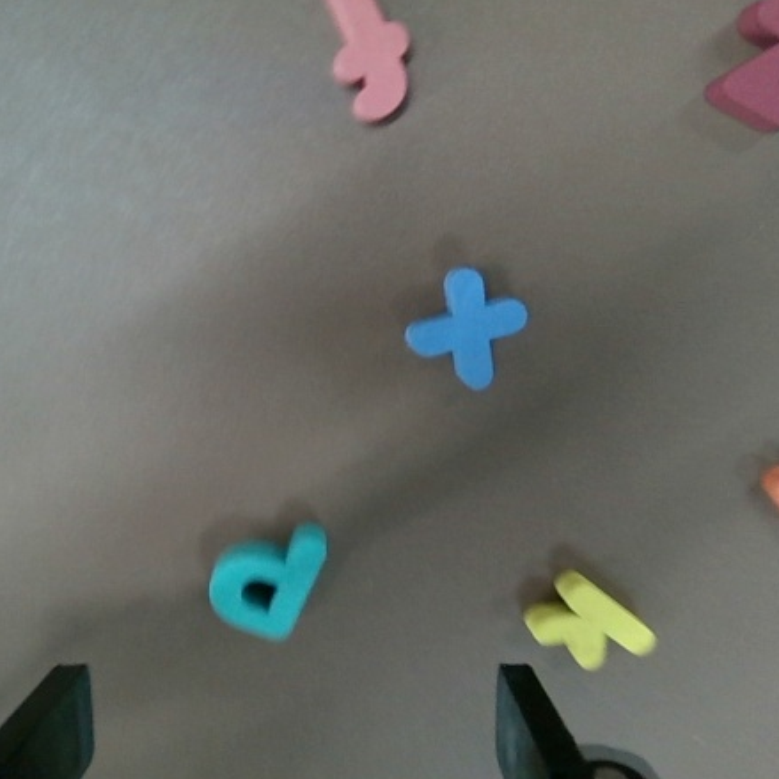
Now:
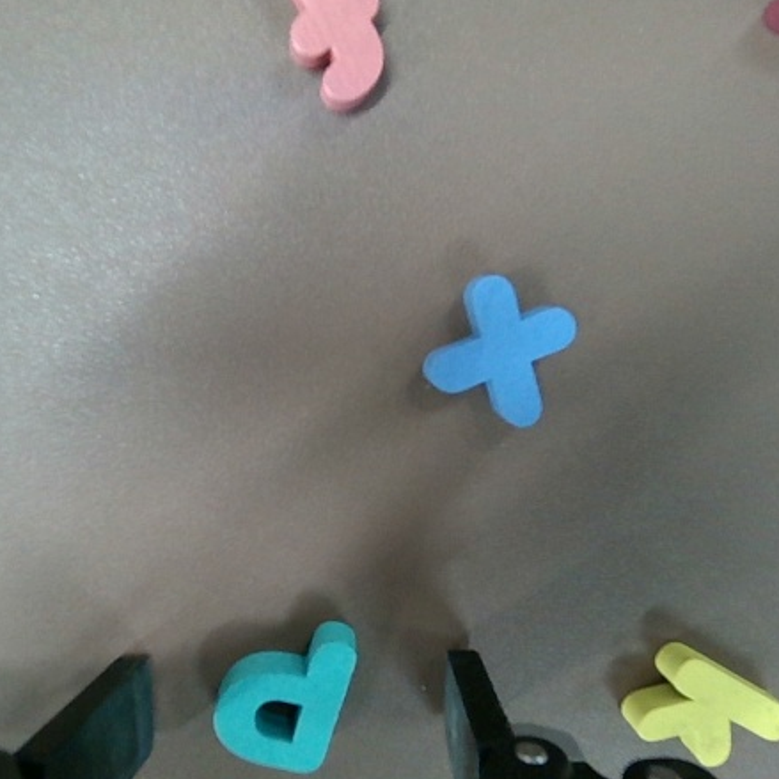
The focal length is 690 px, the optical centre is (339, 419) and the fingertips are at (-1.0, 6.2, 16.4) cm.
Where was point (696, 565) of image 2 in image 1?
[597, 513]
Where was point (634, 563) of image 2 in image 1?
[549, 506]
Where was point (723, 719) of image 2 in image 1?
[601, 634]
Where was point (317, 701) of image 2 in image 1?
[291, 584]
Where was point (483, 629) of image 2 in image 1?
[427, 544]
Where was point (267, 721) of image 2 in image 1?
[250, 595]
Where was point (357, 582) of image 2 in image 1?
[333, 493]
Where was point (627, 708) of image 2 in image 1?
[528, 618]
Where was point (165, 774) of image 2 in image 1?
[166, 630]
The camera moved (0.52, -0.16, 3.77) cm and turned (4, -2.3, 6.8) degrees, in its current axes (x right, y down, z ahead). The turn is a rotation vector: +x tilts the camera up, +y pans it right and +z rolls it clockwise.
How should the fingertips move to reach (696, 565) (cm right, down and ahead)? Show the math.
Match in image 1: (597, 513)
Lens distortion: small
Without the rotation = (597, 513) rotated by (-4, 2.3, -6.8) degrees = (645, 531)
Disparity in x = 645 - 696 = -51 px
Pixels from centre = 645 - 339 = 306 px
Depth = (focal length × move right - pixels from centre × move ahead) / disparity = (690 × 0.52 - 306 × 3.77) / (-51) = (358.8 - 1153.62) / (-51) = -794.82 / (-51) = 15.6 cm
Right of the camera = (x - centre x) × depth / focal length = (696 - 339) × 15.6 / 690 = 8.1 cm
Down from the camera = (y - centre y) × depth / focal length = (565 - 419) × 15.6 / 690 = 3.3 cm
From the fingertips = (right, down, depth) - fingertips = (8.1, 3.3, 15.6) - (-1.0, 6.2, 16.4) = (9.1, -2.9, -0.8) cm
Would closing now pinch that exact spot? no
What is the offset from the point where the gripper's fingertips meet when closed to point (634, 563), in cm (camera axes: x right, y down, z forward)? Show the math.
Match in image 1: (549, 506)
Lens distortion: small
Without the rotation = (549, 506) rotated by (-4, 2.3, -6.8) degrees = (594, 529)
Disparity in x = 594 - 634 = -40 px
Pixels from centre = 594 - 339 = 255 px
Depth = (focal length × move right - pixels from centre × move ahead) / disparity = (690 × 0.52 - 255 × 3.77) / (-40) = (358.8 - 961.35) / (-40) = -602.55 / (-40) = 15.1 cm
Right of the camera = (x - centre x) × depth / focal length = (634 - 339) × 15.1 / 690 = 6.5 cm
Down from the camera = (y - centre y) × depth / focal length = (563 - 419) × 15.1 / 690 = 3.2 cm
From the fingertips = (right, down, depth) - fingertips = (6.5, 3.2, 15.1) - (-1.0, 6.2, 16.4) = (7.5, -3.0, -1.3) cm
Would closing now pinch that exact spot? no
